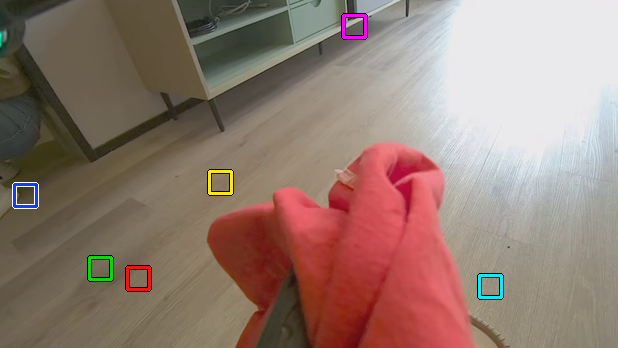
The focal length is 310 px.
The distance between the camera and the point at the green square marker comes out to 784 millimeters.
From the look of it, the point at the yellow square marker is 992 millimeters from the camera.
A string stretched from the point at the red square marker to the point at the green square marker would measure 135 millimeters.
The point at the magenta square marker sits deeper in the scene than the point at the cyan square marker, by 1750 millimeters.
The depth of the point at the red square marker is 735 millimeters.
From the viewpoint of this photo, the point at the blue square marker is 1145 millimeters away.
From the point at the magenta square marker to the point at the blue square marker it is 2162 millimeters.
